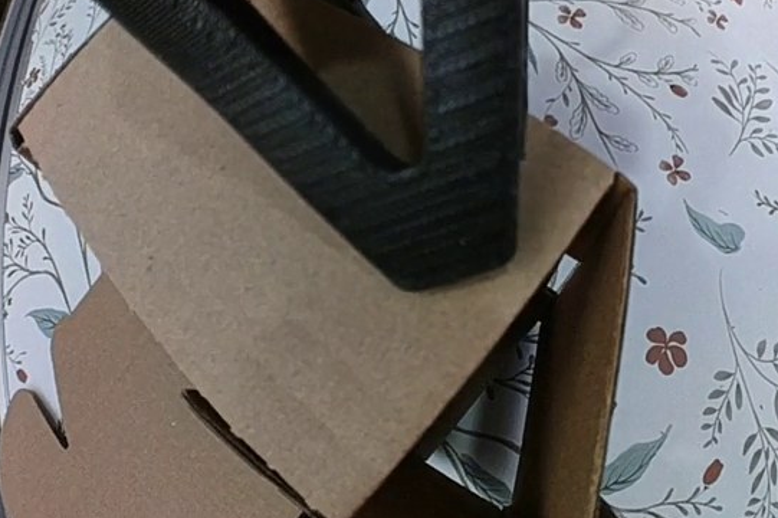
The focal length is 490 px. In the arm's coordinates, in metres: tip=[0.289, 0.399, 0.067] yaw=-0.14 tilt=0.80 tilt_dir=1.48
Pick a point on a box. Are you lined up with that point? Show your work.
Box: at (252, 382)
Going straight down, the gripper lands at: (462, 449)
Gap right in the picture ≈ -0.024 m
Gap up in the picture ≈ 0.017 m
Picture right, in the arm's axes = (cos(yaw), sin(yaw)) = (cos(-0.14), sin(-0.14)) = (0.990, -0.140)
Picture up, in the arm's axes = (-sin(yaw), cos(yaw)) = (0.140, 0.990)
Move = gap right · picture right + gap up · picture up = -0.024 · (0.990, -0.140) + 0.017 · (0.140, 0.990) = (-0.021, 0.020) m
New position = tip + move = (0.289, 0.399) + (-0.021, 0.020) = (0.268, 0.419) m
Length of the move = √((-0.021)² + 0.020²) = 0.029 m
Lined up (within 0.02 m)? 0.029 ≥ 0.02, so no
